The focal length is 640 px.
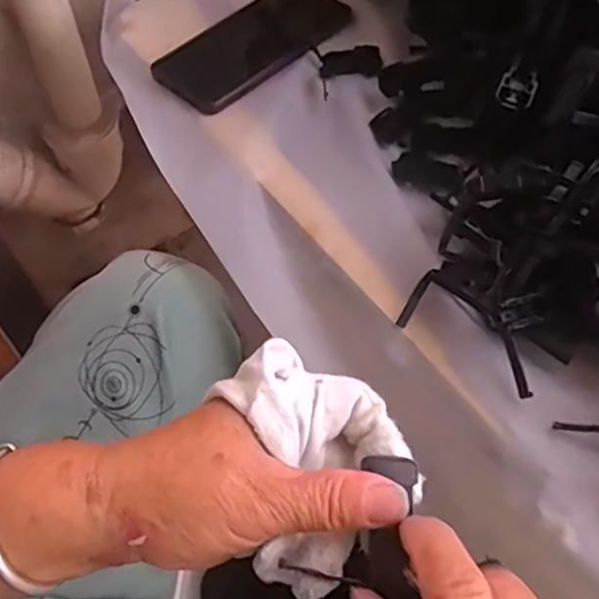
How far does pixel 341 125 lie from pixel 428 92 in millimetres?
67

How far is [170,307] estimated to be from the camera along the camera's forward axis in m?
0.416

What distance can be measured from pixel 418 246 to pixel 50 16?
1.395 ft

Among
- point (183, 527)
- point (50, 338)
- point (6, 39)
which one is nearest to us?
point (183, 527)

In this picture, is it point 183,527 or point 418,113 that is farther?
point 418,113

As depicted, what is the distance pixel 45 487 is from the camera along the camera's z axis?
0.799 feet

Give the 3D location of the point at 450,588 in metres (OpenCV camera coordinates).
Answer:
(0.047, 0.090, 0.203)

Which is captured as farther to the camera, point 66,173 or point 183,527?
point 66,173

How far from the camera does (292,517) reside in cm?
23.5

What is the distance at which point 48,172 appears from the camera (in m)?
0.683

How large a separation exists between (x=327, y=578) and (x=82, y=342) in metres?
0.231

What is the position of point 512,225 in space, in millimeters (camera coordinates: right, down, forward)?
(120, -42, 363)

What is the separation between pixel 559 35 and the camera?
379mm

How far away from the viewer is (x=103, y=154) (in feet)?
2.303

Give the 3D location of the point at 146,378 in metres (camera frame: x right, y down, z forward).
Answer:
(-0.097, 0.050, 0.404)

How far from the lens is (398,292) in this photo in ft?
1.266

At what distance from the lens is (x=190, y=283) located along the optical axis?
43.4cm

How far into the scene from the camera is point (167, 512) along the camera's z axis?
0.234 metres

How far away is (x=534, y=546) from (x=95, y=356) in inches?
10.61

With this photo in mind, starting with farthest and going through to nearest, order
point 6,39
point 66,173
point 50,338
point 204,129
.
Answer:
point 66,173 → point 6,39 → point 204,129 → point 50,338

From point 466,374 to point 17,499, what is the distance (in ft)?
0.758

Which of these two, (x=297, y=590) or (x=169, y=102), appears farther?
(x=169, y=102)

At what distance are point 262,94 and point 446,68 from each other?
138 millimetres
